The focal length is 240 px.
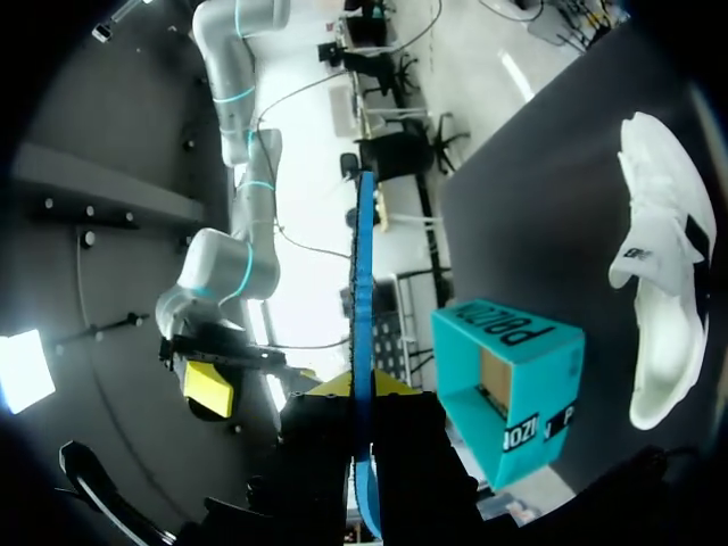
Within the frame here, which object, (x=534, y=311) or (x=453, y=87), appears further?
(x=453, y=87)

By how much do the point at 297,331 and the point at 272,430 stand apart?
5.414ft

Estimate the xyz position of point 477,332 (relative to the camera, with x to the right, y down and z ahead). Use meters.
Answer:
(0.199, 0.095, 0.392)

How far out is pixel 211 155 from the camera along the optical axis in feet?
8.610

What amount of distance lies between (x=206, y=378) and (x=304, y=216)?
3.169 meters

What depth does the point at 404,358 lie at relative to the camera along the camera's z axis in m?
2.716

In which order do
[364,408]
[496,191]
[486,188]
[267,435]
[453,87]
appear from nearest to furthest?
[364,408] → [496,191] → [486,188] → [453,87] → [267,435]

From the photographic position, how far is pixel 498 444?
1.244 ft

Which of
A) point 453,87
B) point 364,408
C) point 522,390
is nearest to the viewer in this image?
point 364,408

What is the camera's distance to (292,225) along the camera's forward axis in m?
3.067

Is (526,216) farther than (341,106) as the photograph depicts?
No

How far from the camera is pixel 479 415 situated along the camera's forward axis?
0.505 m

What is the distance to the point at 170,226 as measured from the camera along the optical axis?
6.935 ft

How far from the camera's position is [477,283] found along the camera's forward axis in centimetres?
64.4

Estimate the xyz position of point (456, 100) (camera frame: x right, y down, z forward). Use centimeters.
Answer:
(81.2, -160.7, 159.7)

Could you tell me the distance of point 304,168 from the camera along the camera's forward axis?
300.8 centimetres

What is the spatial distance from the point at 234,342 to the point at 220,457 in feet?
11.395

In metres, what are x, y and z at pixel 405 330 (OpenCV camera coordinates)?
(0.448, 0.575, 2.664)

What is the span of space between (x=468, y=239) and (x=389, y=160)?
1445 millimetres

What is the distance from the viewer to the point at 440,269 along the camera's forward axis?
2995 mm

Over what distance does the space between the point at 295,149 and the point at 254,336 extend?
2603 millimetres

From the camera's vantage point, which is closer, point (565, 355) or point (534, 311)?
point (565, 355)

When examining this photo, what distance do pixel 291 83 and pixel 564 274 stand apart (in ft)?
14.522
